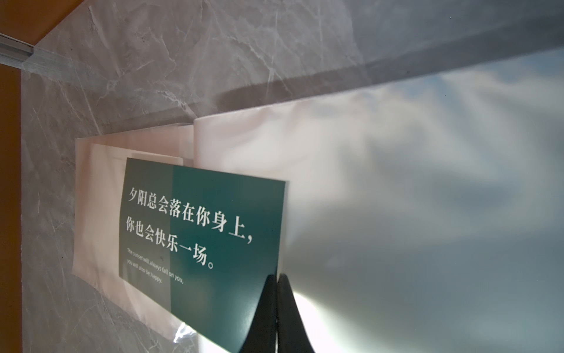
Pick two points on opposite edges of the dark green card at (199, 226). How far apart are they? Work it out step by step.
Actual size ≈ 9.3 cm
Opposite edges: (185, 323), (208, 170)
Apparent size = √((208 - 185)² + (323 - 170)²) = 155 px
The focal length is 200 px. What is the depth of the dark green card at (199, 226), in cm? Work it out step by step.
Depth = focal length × actual size / apparent size = 200 × 9.3 / 155 = 12.0 cm
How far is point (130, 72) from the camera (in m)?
0.204
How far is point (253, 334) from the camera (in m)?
0.062
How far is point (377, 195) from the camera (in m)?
0.083
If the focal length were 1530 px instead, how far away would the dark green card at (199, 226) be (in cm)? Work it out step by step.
Depth = focal length × actual size / apparent size = 1530 × 9.3 / 155 = 91.8 cm
